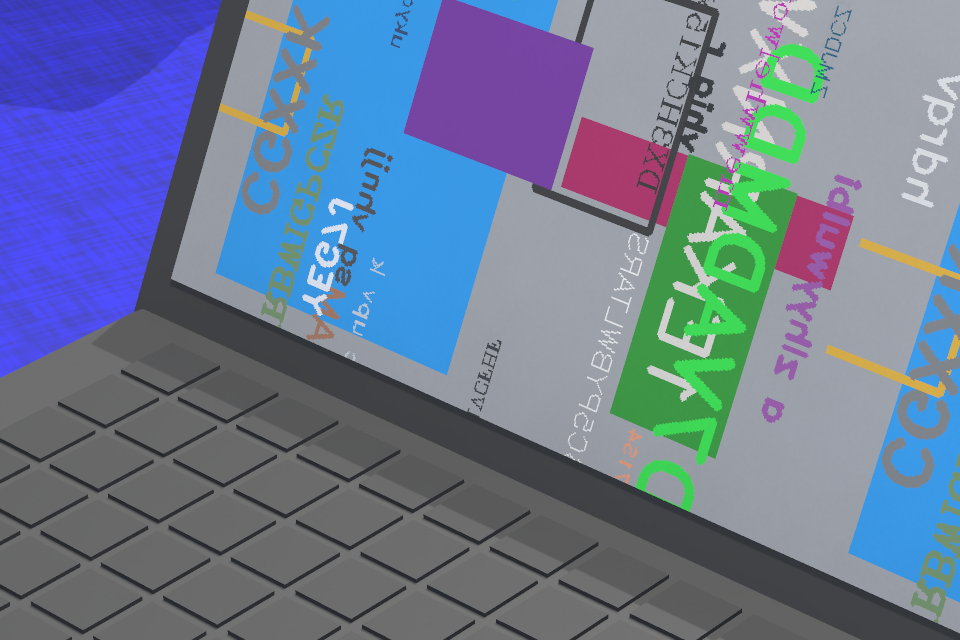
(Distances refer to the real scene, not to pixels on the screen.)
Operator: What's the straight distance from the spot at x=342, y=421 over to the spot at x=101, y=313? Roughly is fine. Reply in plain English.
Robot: Roughly 10 cm in a straight line.
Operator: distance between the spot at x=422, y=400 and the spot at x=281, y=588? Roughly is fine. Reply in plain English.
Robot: I get 7 cm.
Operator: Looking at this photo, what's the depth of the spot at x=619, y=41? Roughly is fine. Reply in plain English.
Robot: 70 cm from the camera.
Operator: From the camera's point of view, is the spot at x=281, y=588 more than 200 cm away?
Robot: no
